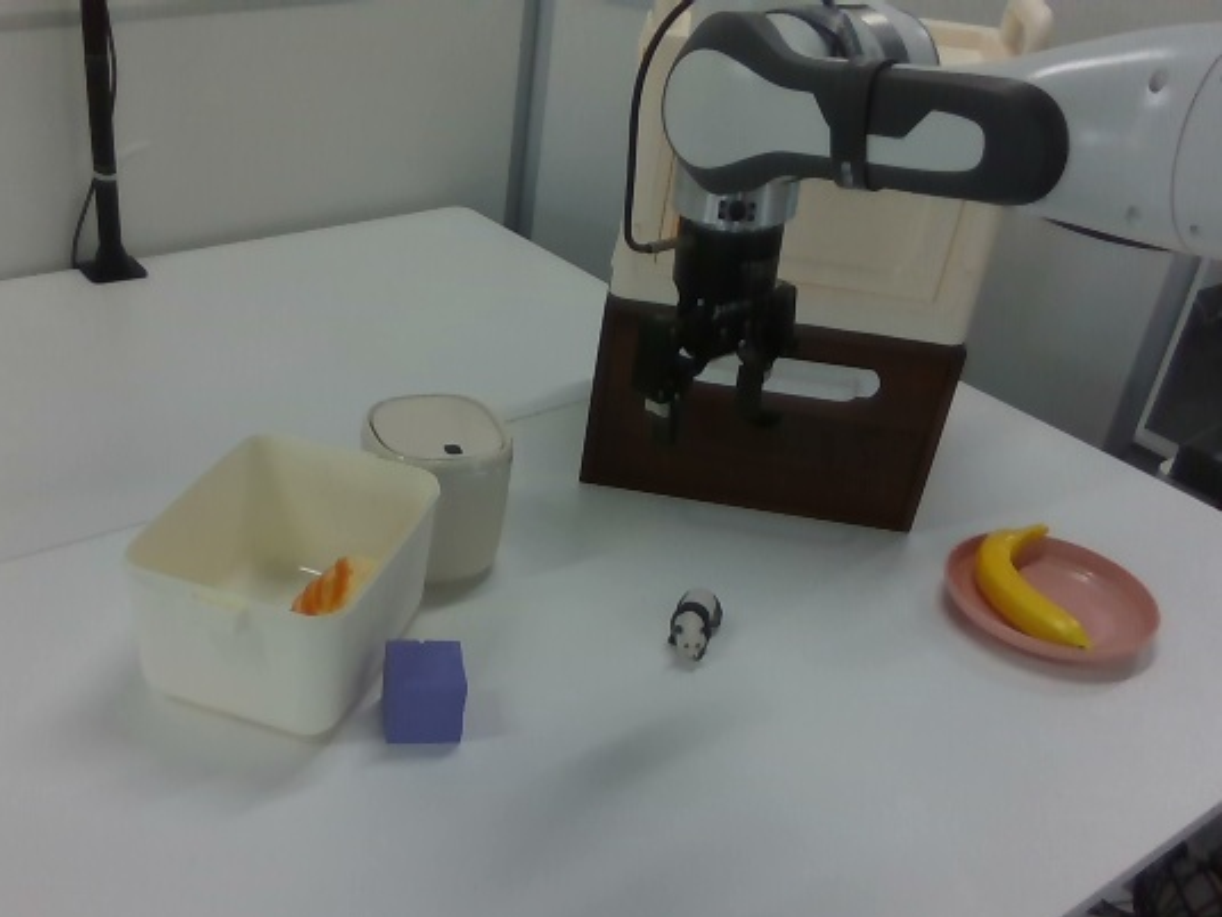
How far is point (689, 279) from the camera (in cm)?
98.0
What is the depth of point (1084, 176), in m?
0.672
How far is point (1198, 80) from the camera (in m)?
0.637
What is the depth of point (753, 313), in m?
1.025
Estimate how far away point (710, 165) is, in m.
0.811
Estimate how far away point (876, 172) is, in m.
0.734
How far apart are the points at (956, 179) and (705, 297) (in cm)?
28.8
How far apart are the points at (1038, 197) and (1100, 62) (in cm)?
6.6
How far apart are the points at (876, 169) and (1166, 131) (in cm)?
14.1
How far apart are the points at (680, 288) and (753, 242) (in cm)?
6.3
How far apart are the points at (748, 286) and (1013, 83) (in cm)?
30.6
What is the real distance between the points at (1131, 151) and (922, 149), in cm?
9.9
